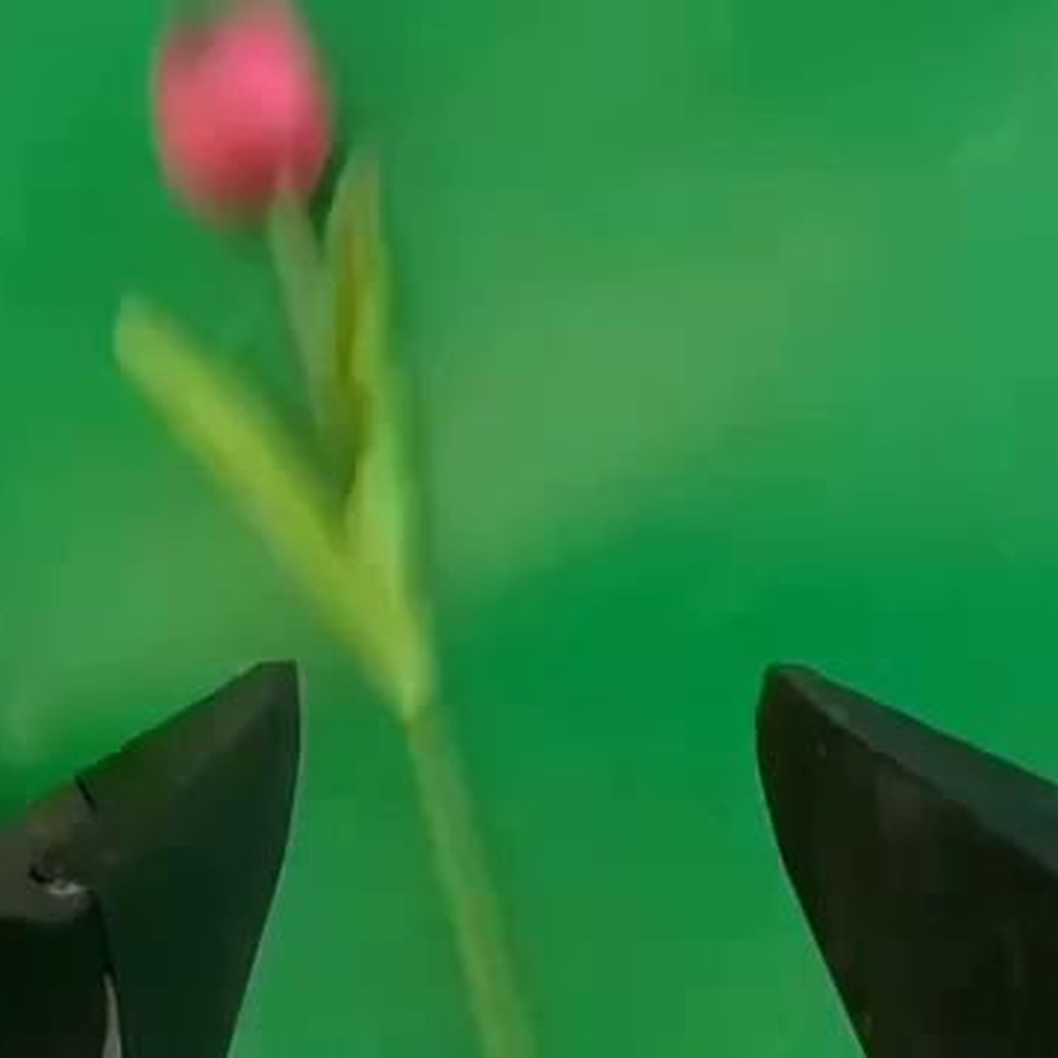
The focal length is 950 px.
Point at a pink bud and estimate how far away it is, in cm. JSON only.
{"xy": [242, 101], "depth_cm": 20.4}
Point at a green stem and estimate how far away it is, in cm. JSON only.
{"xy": [445, 803], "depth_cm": 22.4}
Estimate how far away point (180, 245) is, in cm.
23.6
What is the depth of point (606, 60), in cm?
21.1
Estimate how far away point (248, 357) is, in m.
0.233
